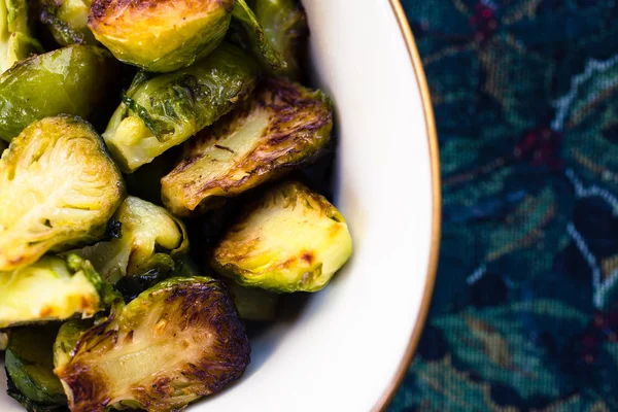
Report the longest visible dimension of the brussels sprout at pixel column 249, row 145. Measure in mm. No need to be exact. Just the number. 38
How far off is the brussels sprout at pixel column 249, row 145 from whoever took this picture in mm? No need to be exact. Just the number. 214
